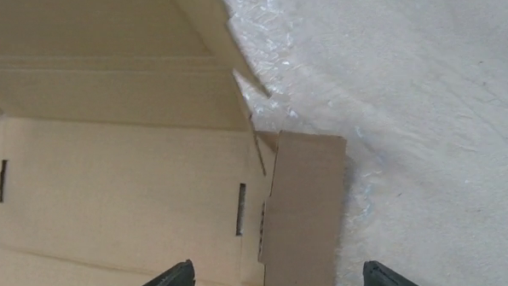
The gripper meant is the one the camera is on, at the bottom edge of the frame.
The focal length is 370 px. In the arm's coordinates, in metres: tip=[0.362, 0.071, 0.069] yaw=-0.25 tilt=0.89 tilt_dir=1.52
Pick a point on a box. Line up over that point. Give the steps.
Box: at (102, 174)
Spot straight below the gripper: (296, 274)
Offset right in the picture ≈ -0.130 m
Offset up in the picture ≈ 0.059 m
Picture right, in the arm's axes = (cos(yaw), sin(yaw)) = (cos(-0.25), sin(-0.25)) = (0.969, -0.247)
Picture up, in the arm's axes = (-sin(yaw), cos(yaw)) = (0.247, 0.969)
Move = offset right · picture right + offset up · picture up = -0.130 · (0.969, -0.247) + 0.059 · (0.247, 0.969) = (-0.111, 0.089) m
Goal = tip + move = (0.362, 0.071) + (-0.111, 0.089) = (0.251, 0.160) m
Length of the move = √((-0.111)² + 0.089²) = 0.142 m
Lined up before moving (within 0.02 m)? 0.142 ≥ 0.02, so no
